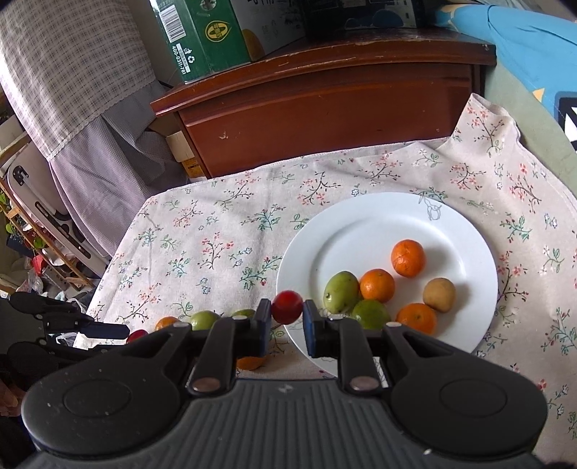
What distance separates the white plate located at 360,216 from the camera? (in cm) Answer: 27.9 cm
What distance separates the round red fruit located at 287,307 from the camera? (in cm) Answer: 13.9 cm
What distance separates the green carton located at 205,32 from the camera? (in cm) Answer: 25.0 cm
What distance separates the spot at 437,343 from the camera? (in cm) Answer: 7.1 cm
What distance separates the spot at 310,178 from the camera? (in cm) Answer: 34.5 cm
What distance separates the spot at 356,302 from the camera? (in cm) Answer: 21.0 cm
